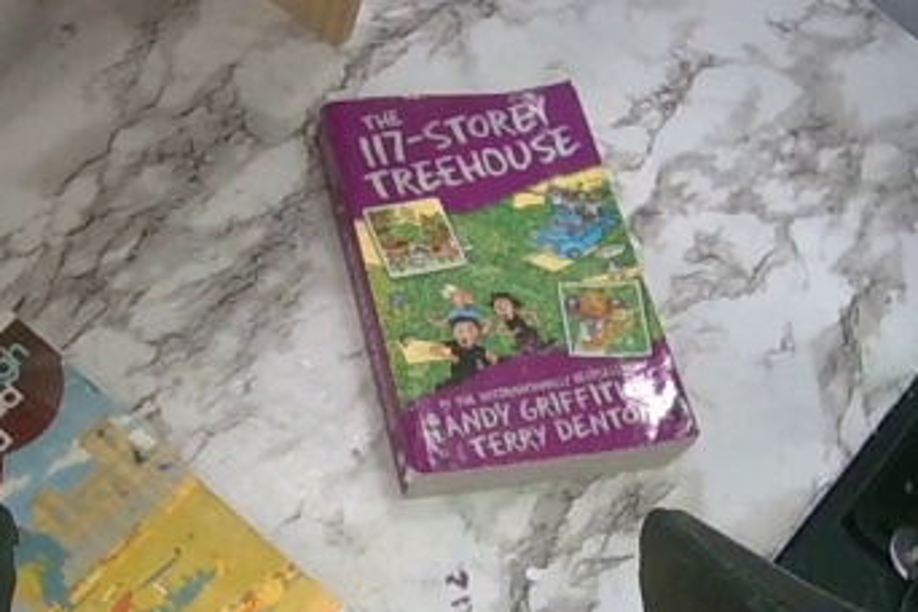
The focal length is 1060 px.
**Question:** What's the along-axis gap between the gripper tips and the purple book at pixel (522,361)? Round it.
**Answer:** approx. 23 centimetres

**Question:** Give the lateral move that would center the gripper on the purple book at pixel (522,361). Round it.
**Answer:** right 7 centimetres

